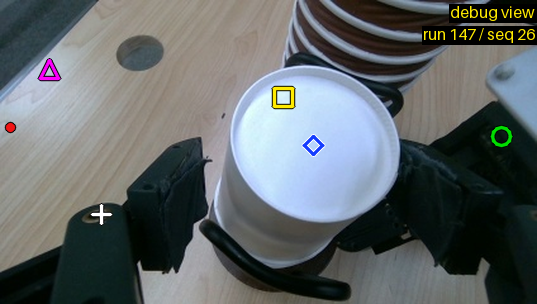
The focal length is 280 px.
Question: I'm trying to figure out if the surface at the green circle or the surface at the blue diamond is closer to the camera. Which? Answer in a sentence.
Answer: Looking at the surface at the green circle and the surface at the blue diamond, what sits nearer the lens is the surface at the blue diamond.

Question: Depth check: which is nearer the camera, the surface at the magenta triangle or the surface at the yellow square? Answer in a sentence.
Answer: Of the surface at the magenta triangle and the surface at the yellow square, nearest the camera position is the surface at the yellow square.

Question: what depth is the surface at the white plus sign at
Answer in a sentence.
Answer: The distance between the camera and the surface at the white plus sign comes out to 0.069 m.

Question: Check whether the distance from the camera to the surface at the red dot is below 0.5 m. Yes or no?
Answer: Yes.

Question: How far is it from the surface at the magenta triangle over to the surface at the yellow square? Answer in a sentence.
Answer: The distance of the surface at the magenta triangle from the surface at the yellow square is about 0.296 m.

